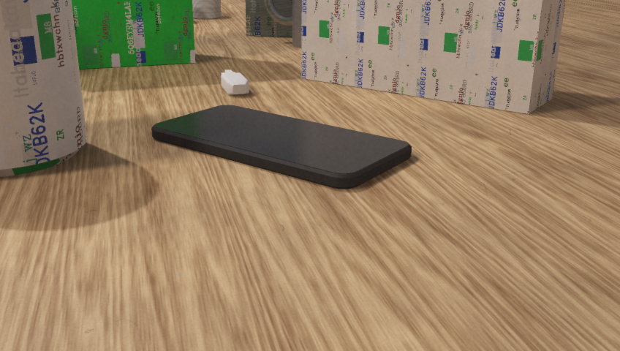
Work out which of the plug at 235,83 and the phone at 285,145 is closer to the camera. The phone is nearer.
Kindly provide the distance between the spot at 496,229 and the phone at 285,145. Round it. Around 0.13 metres.
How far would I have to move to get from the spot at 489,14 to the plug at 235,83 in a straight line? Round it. Best guess: 0.19 metres.
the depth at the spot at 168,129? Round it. About 0.41 metres from the camera.
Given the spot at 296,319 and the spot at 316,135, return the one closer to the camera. That's the spot at 296,319.
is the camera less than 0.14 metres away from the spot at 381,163 Nope
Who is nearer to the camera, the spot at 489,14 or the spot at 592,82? The spot at 489,14 is nearer.
